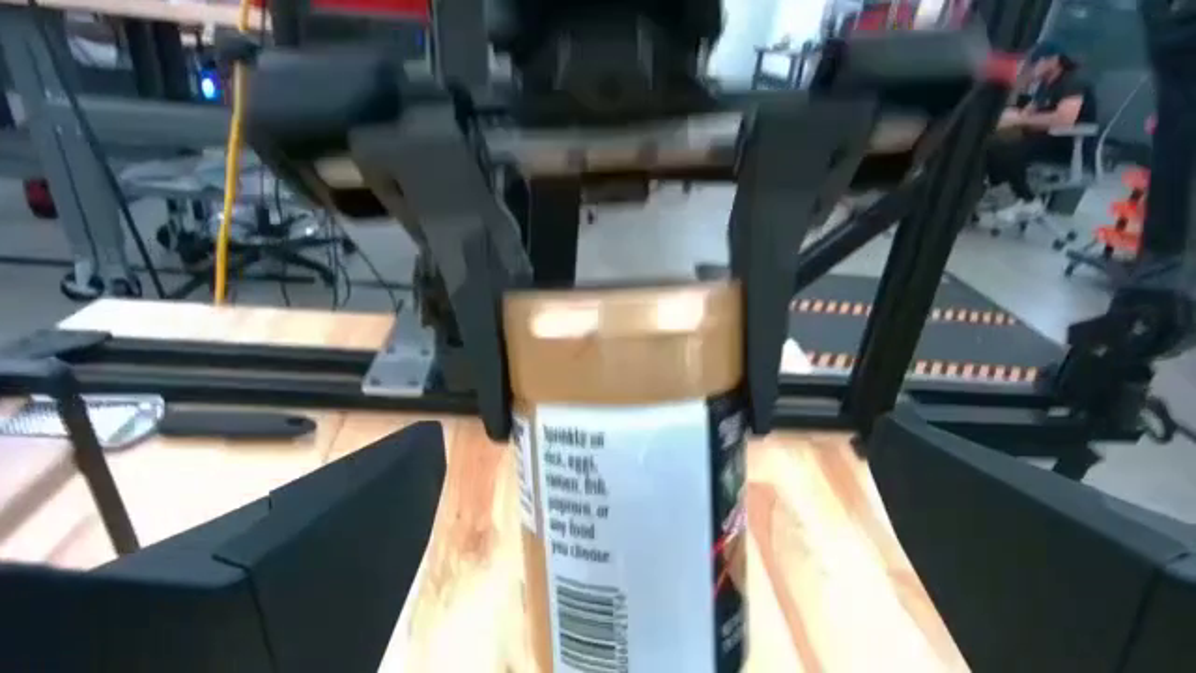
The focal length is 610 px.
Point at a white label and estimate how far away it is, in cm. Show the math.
Pixel: (625, 455)
Opposite edges: (545, 542), (713, 536)
Apparent size = sqrt((713 - 545)^2 + (542 - 536)^2) = 168 px
Physical size: about 3.9 cm
Depth = focal length * physical size / apparent size = 610 * 3.9 / 168 = 14.2 cm
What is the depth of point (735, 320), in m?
0.142
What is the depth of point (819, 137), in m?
0.145
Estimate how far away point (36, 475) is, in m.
0.222
